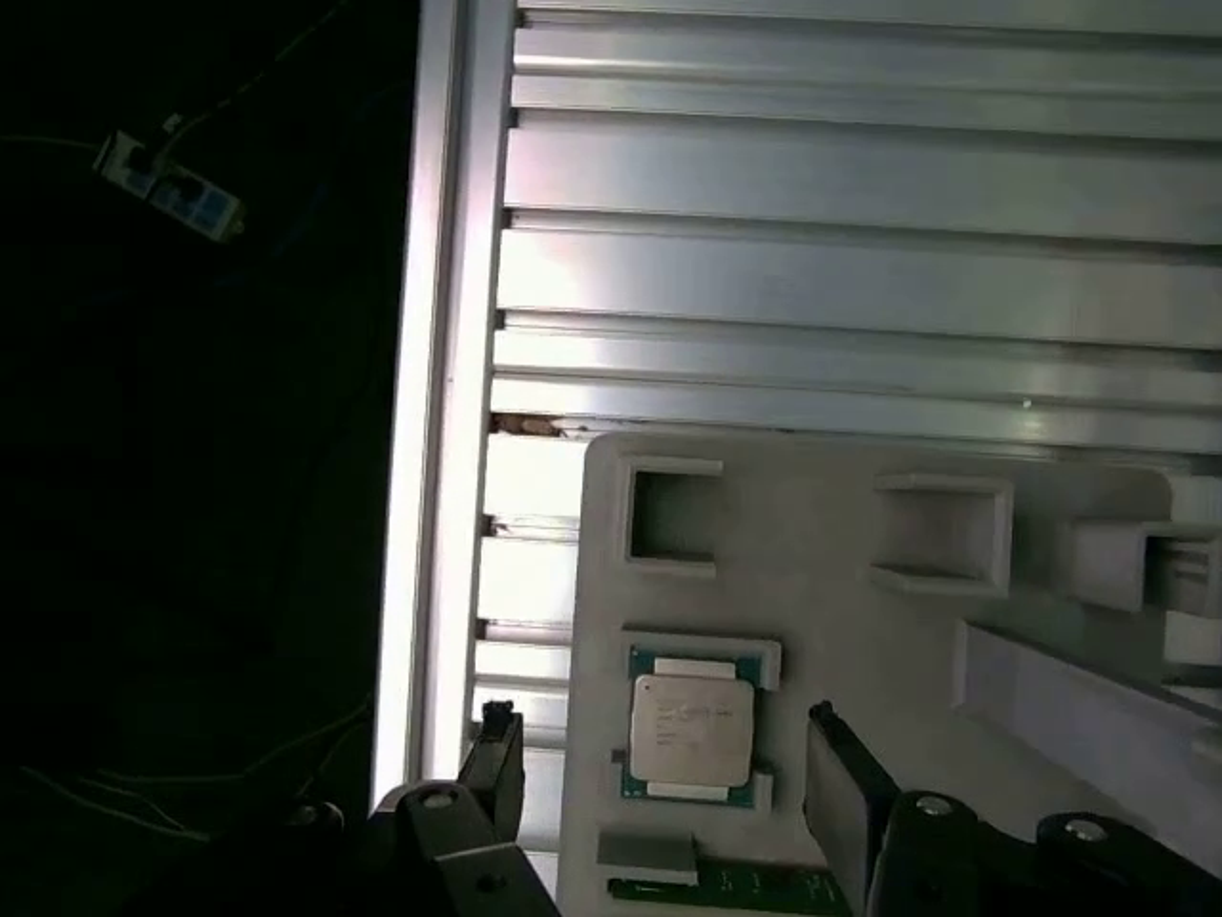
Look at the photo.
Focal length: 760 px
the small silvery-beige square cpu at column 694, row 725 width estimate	4.3 cm
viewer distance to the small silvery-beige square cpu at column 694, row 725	26.6 cm
